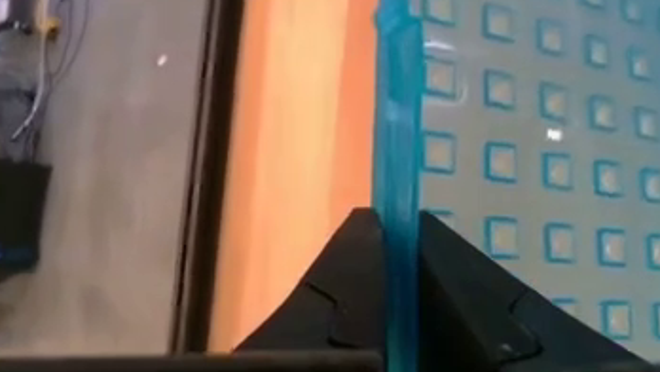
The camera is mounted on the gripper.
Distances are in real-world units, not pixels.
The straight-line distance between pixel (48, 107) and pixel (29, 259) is 0.69 m.
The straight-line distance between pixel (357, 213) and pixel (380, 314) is 0.04 m.
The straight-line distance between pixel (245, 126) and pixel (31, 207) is 2.73 m.
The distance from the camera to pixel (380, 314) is 0.07 m.
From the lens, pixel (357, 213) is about 0.11 m away.
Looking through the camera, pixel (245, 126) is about 0.41 m away.
